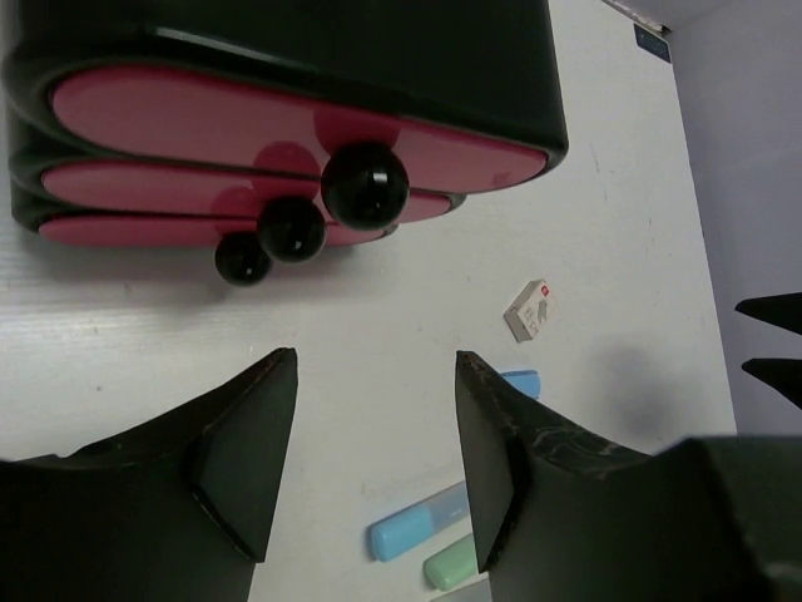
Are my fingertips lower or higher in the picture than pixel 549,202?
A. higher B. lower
B.
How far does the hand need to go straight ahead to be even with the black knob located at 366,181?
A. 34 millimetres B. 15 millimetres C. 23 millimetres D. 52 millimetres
D.
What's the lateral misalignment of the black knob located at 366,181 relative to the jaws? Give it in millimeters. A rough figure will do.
left 3 millimetres
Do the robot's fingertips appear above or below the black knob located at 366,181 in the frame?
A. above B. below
B.
